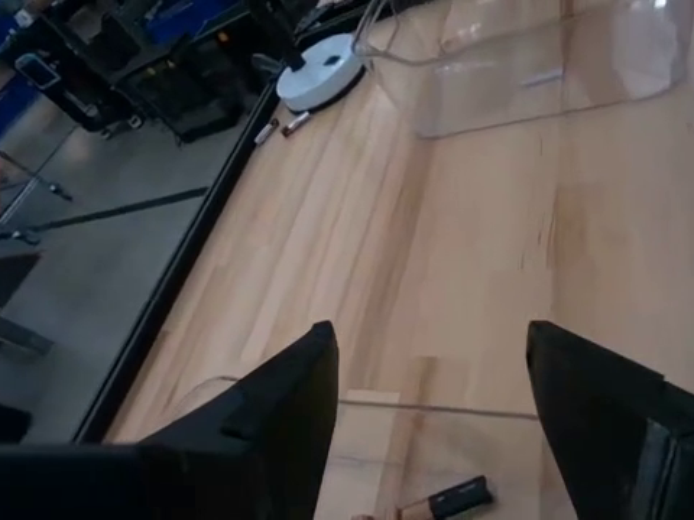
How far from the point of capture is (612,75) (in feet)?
1.079

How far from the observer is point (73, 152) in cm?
447.7

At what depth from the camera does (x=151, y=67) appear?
9.332 feet

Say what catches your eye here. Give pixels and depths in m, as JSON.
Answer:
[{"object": "dark battery", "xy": [456, 497], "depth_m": 0.241}]

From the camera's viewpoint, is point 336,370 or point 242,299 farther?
point 242,299

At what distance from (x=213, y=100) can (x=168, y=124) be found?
1.472 feet

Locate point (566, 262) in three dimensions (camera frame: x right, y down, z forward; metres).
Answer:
(0.144, 0.001, 0.297)

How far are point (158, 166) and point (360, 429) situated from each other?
3.275 m

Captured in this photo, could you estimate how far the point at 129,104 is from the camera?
12.619ft

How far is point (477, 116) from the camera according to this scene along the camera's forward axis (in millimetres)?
400

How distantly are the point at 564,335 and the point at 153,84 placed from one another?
3294mm

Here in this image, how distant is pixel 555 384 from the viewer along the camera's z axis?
0.086 meters

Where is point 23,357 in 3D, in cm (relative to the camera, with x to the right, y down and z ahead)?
(-173.0, 52.6, 263.3)

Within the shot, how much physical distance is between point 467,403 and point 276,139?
444 mm

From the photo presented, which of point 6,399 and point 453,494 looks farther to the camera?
point 6,399

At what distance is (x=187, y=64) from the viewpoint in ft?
9.146

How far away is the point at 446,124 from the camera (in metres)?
0.421

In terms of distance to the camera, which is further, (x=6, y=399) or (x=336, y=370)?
(x=6, y=399)
